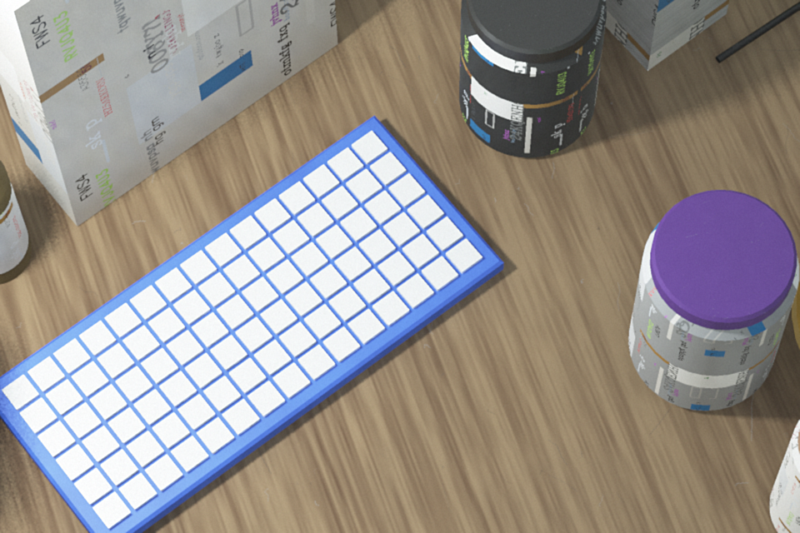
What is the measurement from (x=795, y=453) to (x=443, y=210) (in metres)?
0.292

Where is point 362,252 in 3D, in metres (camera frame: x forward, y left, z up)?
(1.599, 0.023, 0.008)

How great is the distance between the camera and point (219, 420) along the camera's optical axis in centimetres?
155.2

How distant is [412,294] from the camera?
1.584 m

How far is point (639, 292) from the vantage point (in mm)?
1503

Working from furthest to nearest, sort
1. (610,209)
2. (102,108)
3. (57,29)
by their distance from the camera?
(610,209), (102,108), (57,29)

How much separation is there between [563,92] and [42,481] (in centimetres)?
39.1

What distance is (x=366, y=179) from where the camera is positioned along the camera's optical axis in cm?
161.6

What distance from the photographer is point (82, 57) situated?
1463 millimetres

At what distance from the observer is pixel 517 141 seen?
1.614 metres

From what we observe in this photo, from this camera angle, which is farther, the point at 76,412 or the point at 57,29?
the point at 76,412

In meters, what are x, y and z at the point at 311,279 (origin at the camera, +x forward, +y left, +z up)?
(1.589, 0.054, -0.008)

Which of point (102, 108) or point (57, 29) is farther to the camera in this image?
point (102, 108)

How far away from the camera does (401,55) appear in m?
1.671

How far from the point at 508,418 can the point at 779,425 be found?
0.163 m

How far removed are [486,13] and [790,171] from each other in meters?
0.241

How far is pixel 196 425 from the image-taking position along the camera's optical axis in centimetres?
155.1
